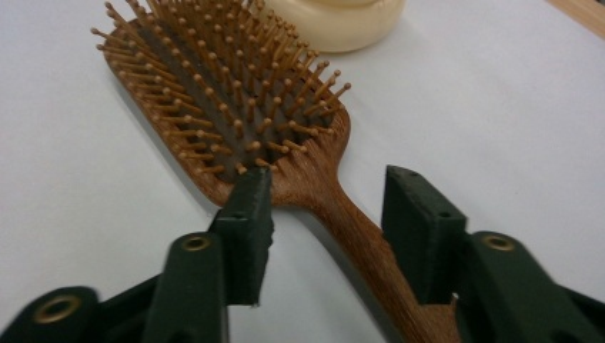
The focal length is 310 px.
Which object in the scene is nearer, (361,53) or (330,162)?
(330,162)

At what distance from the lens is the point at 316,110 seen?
15.2 centimetres

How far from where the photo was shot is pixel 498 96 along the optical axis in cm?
19.8

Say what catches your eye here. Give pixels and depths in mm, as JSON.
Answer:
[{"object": "hairbrush", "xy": [236, 113], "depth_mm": 146}]

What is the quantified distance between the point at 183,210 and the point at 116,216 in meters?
0.028

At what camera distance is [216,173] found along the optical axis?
124 mm

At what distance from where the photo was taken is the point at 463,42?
21.8cm

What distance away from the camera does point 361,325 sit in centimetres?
12.8

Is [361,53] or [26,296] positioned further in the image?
[361,53]

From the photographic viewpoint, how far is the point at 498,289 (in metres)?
0.054

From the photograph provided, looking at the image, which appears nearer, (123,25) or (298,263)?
(298,263)

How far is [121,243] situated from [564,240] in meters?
0.211

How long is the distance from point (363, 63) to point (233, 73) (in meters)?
0.085

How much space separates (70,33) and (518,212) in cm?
26.8

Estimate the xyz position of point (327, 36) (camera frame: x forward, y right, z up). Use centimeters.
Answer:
(18.6, 1.5, 8.1)

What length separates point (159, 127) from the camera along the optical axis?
0.137 m

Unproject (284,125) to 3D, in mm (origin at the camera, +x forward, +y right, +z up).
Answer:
(143, -8, 21)

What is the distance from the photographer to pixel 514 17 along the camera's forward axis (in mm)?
240
